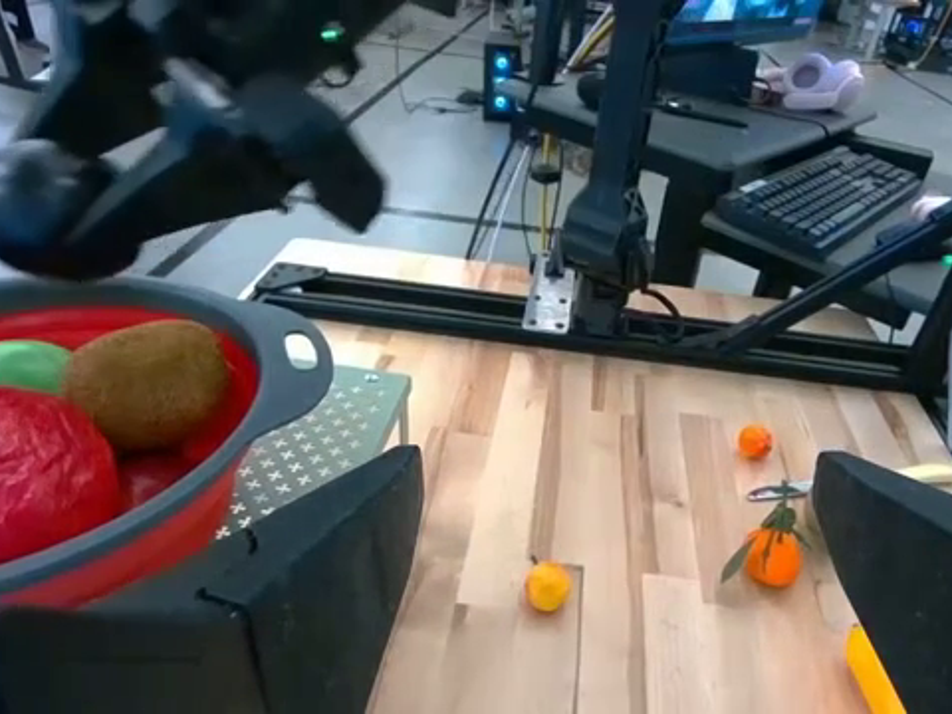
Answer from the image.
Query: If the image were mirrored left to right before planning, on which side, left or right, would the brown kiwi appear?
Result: right
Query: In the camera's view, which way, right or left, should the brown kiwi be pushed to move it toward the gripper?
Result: right
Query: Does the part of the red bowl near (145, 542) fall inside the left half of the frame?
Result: yes
